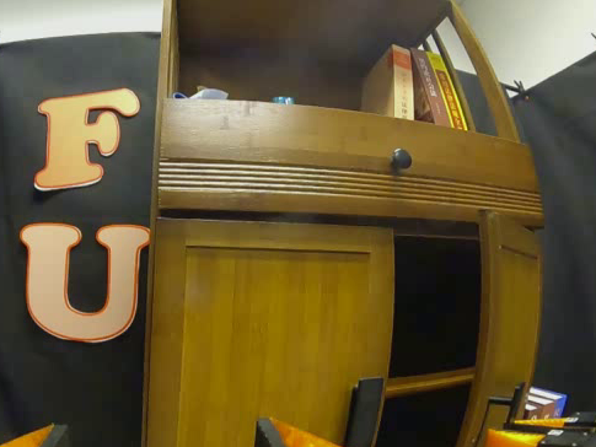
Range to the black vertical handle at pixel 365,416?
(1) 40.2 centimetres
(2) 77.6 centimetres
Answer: (1) 40.2 centimetres
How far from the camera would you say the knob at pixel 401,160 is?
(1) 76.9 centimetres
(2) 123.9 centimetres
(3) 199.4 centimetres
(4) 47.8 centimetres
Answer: (4) 47.8 centimetres
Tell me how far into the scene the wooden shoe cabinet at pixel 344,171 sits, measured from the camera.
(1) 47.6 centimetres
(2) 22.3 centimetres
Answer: (1) 47.6 centimetres
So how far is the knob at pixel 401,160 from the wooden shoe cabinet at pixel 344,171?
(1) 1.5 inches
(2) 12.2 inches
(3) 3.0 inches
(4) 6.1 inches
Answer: (3) 3.0 inches
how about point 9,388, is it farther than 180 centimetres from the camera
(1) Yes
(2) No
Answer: (2) No
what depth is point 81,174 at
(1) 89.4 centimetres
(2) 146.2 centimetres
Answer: (1) 89.4 centimetres
